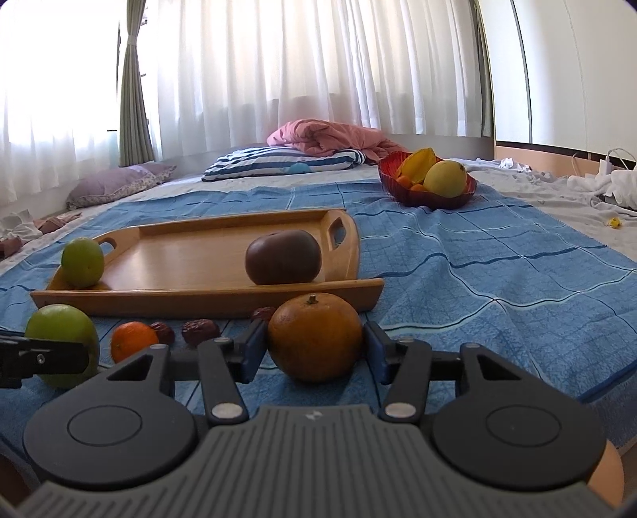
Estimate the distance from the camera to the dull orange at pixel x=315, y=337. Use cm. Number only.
12.2

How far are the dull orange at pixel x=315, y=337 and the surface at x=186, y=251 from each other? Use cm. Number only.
29.7

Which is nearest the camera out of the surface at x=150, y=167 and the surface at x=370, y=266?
surface at x=370, y=266

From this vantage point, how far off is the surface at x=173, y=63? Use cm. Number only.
145.6

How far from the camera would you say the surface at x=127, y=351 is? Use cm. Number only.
14.7

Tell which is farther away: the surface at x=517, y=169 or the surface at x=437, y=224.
surface at x=517, y=169

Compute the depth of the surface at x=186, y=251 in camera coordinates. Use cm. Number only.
36.5

